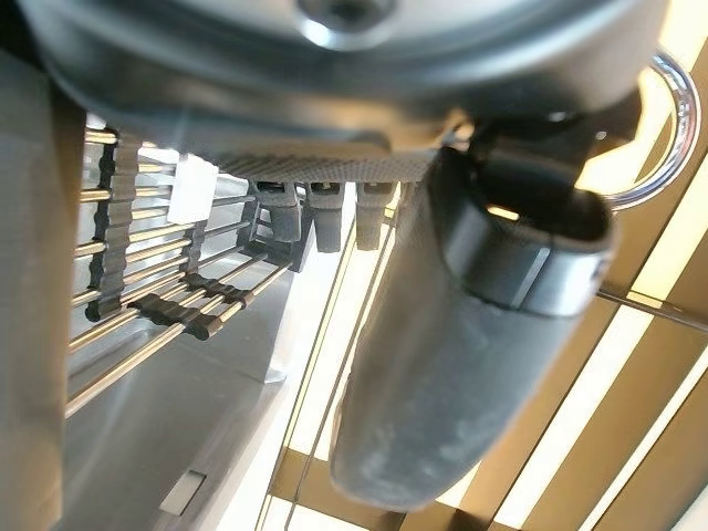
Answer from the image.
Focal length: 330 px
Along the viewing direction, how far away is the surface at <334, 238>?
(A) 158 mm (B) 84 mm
(A) 158 mm
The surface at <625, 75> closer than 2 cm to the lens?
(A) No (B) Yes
(A) No
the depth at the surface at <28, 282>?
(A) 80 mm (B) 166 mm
(A) 80 mm
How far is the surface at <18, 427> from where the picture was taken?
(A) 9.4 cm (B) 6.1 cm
(A) 9.4 cm
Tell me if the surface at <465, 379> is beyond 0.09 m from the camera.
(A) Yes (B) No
(B) No
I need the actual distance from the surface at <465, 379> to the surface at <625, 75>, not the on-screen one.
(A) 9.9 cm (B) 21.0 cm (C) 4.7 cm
(C) 4.7 cm
